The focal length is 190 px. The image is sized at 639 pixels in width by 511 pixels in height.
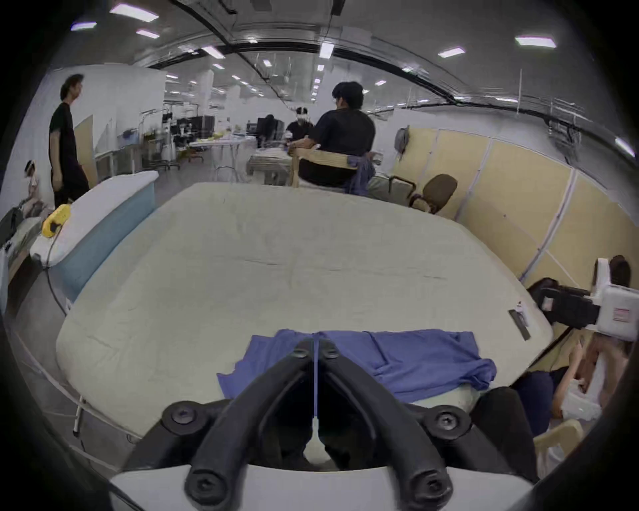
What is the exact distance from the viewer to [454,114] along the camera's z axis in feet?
15.065

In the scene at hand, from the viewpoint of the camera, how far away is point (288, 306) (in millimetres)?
408

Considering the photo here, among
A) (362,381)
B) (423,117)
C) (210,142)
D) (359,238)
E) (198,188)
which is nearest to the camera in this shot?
(362,381)

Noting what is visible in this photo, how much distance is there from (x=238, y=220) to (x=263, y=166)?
153.5 centimetres

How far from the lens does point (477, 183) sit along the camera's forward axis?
1.376m

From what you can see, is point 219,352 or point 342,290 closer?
point 219,352

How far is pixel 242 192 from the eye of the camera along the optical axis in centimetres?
88.7

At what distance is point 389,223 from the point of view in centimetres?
88.4

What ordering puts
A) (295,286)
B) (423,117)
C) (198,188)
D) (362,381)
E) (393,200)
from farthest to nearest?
(423,117) → (393,200) → (198,188) → (295,286) → (362,381)

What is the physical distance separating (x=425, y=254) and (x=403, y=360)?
20.10 inches

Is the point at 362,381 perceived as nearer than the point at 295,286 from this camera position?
Yes

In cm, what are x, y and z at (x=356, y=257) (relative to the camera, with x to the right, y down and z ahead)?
(12.0, 0.4, 60.2)

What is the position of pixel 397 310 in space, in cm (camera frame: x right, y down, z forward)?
(20.2, 14.0, 45.2)

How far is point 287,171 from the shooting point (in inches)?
75.36

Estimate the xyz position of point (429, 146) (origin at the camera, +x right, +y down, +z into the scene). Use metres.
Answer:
(1.579, -1.582, 2.120)

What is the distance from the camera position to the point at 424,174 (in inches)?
88.51

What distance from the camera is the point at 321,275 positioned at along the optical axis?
0.508 m

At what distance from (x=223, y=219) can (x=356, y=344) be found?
619 mm

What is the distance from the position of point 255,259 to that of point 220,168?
150.8 centimetres

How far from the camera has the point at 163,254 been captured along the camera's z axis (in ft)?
1.452

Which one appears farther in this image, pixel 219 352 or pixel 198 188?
pixel 198 188

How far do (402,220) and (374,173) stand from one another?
587 mm

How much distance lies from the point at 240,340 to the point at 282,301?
0.132 meters
